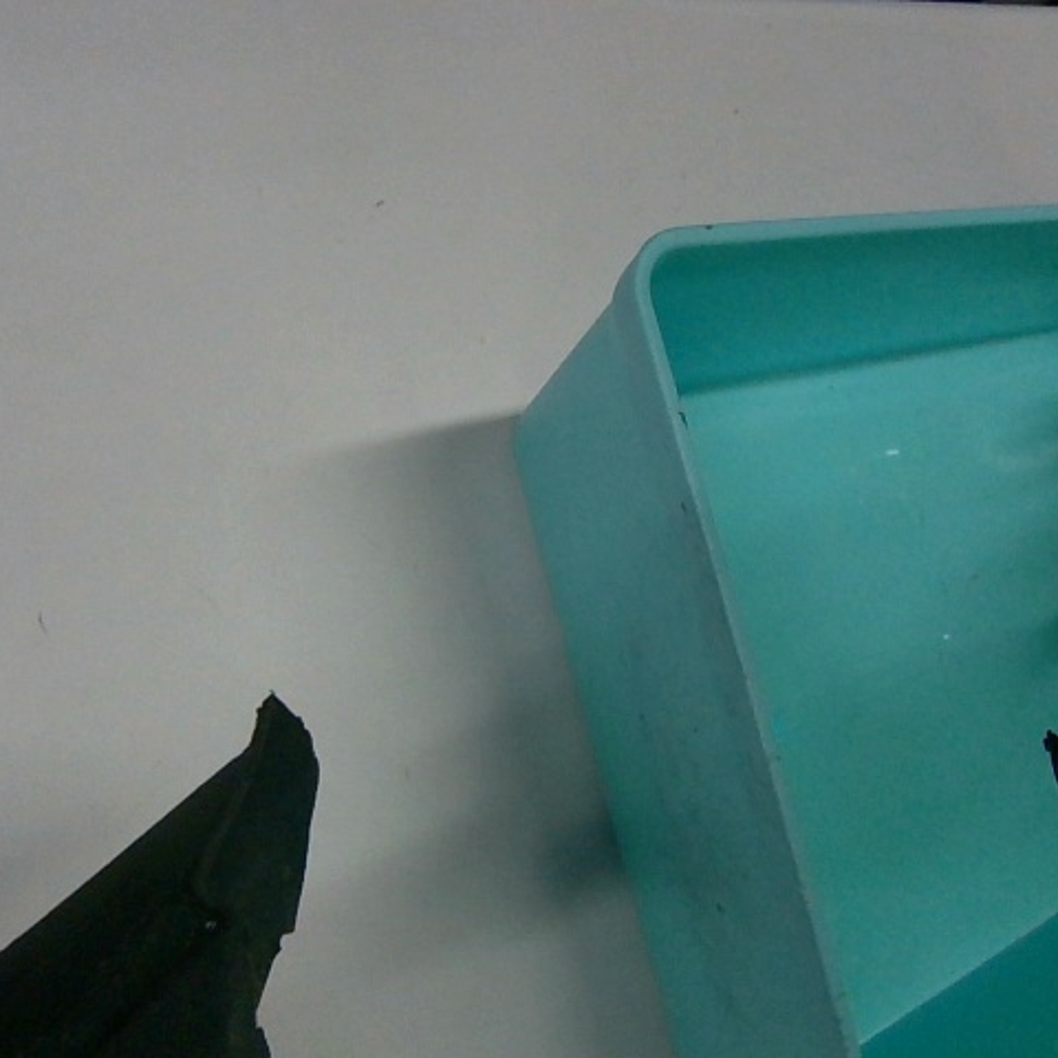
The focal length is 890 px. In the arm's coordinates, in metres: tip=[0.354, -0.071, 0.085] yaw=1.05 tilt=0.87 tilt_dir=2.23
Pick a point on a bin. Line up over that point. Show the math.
Bin: pixel (651, 574)
Spot straight below the gripper: (422, 770)
Gap right in the image: about 0.033 m
Gap up in the image: about 0.039 m
Image right, in the arm's axes = (cos(yaw), sin(yaw)) = (cos(1.05), sin(1.05)) = (0.498, 0.867)
Image up, in the arm's axes = (-sin(yaw), cos(yaw)) = (-0.867, 0.498)
Move = gap right * image right + gap up * image up = 0.033 * (0.498, 0.867) + 0.039 * (-0.867, 0.498) = (-0.017, 0.048) m
Goal = tip + move = (0.354, -0.071) + (-0.017, 0.048) = (0.337, -0.023) m
Distance to move = sqrt((-0.017)^2 + 0.048^2) = 0.051 m
Lined up before moving (within 0.02 m)? 0.051 >= 0.02, so no
